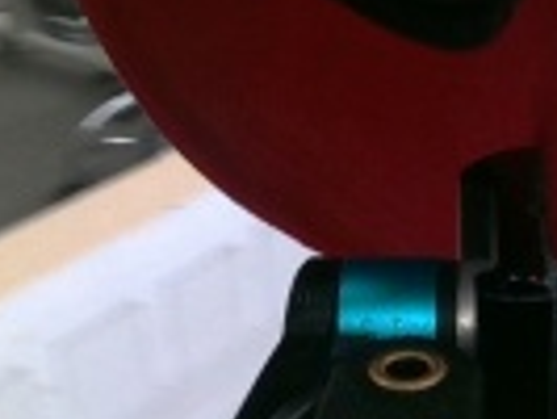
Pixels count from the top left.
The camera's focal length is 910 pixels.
Question: Depth of the surface at (420, 182) from the viewer? Roughly is fine. Don't use digits.
Answer: fifteen centimetres

Question: Depth of the surface at (56, 278) from the viewer? Roughly is fine. Don't use digits.
Answer: forty-four centimetres

Question: Depth of the surface at (90, 85) from the viewer? Roughly is fine. Don't use digits.
Answer: one hundred ninety-seven centimetres

Question: Depth of the surface at (152, 228) from the viewer? Roughly is fine. Don't use digits.
Answer: forty-six centimetres

Question: Depth of the surface at (483, 106) from the viewer? Roughly is fine. Don't use digits.
Answer: twelve centimetres

Question: Depth of the surface at (219, 73) from the viewer? Roughly is fine. Don't use digits.
Answer: sixteen centimetres

Question: How much distance lies between the surface at (56, 278) and the surface at (152, 228), point to point? Roughly is fine. Don't use digits.
Answer: five centimetres

Question: What's the length of the vector from the surface at (483, 106) to the surface at (420, 182)? Roughly is fine. Don't use digits.
Answer: three centimetres

